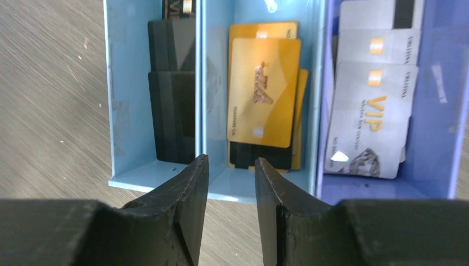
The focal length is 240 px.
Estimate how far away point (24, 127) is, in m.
0.293
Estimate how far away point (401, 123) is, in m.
0.175
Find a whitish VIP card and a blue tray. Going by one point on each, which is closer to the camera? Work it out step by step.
Whitish VIP card: at (366, 138), depth ≈ 18.2 cm
Blue tray: at (425, 180), depth ≈ 15.4 cm
Depths: 15.4 < 18.2
Closer: blue tray
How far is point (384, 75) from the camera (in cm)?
17.3
